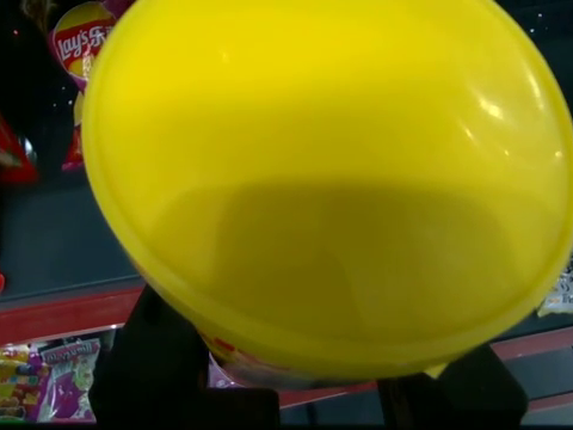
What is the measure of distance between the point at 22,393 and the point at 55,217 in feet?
1.478

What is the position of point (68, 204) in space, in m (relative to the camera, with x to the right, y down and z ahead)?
(-0.240, -0.011, 0.410)

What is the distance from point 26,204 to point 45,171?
5.2cm

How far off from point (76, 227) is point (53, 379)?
427 mm

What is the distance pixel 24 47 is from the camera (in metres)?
0.446

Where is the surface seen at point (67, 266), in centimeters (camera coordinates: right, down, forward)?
(-21.0, 5.0, 35.6)

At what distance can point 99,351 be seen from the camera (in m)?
0.683

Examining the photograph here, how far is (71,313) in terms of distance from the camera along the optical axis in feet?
1.115

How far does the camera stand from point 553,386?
109.2cm

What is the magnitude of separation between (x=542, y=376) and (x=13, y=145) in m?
1.316

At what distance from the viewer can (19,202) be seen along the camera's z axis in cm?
41.5

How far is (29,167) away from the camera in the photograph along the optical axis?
43.9 centimetres

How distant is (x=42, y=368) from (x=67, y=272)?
449 millimetres

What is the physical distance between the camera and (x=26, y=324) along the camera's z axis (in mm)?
338

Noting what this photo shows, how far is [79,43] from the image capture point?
38.6cm

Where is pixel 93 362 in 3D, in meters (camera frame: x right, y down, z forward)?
(-0.346, 0.265, 0.668)

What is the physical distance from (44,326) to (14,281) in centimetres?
5.3

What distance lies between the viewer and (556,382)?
3.604 ft
